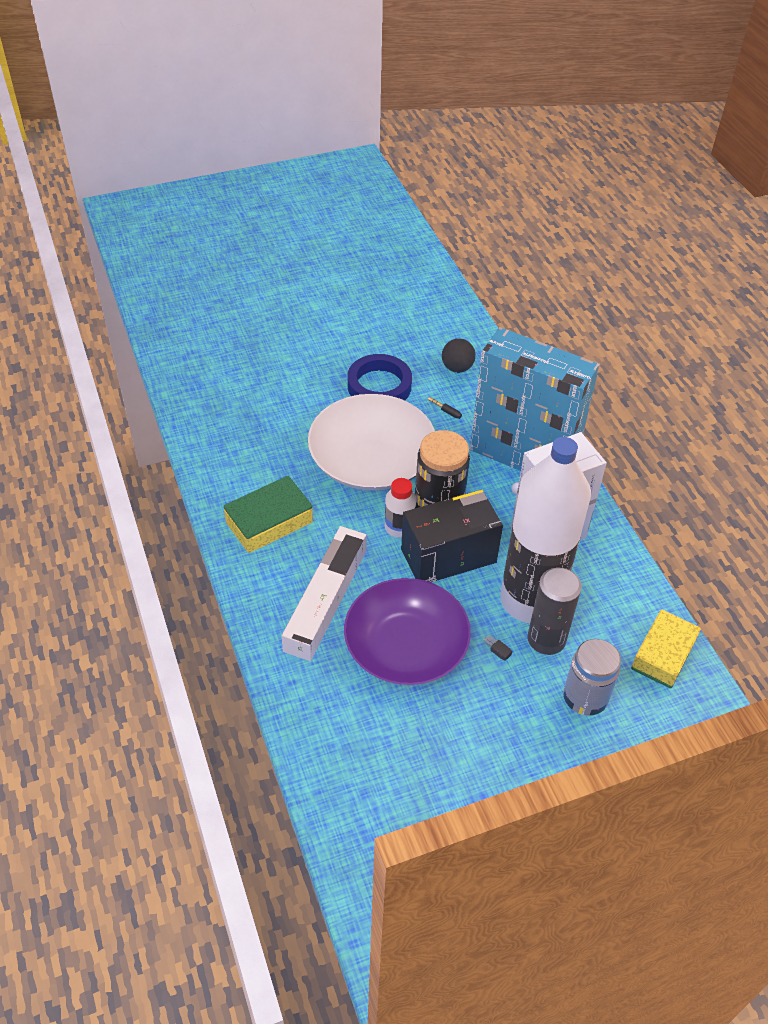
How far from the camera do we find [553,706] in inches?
54.71

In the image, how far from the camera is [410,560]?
4.967 ft

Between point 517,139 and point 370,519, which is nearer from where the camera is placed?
point 370,519

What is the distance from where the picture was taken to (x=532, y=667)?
142.7 centimetres

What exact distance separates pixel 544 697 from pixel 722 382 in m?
1.800

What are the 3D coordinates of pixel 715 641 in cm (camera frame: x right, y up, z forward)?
(74.4, -29.1, 239.1)

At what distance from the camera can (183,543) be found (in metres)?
2.535

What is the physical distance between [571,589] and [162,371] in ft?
2.676

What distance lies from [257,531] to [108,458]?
14.85 inches

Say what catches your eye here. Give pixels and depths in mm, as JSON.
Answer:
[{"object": "bowl", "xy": [368, 440], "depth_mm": 1682}, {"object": "box", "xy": [451, 536], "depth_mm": 1455}]

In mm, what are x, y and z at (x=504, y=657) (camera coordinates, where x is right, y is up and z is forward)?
(161, -195, 1424)

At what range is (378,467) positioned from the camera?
1.645 meters

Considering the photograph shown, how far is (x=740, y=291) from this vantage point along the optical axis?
125.59 inches

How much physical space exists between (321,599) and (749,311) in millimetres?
2169

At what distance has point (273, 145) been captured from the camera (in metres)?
2.153

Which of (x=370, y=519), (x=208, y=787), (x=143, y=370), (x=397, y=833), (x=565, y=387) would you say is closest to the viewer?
(x=397, y=833)

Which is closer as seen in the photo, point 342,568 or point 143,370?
point 342,568

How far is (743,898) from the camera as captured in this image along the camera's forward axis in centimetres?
107.8
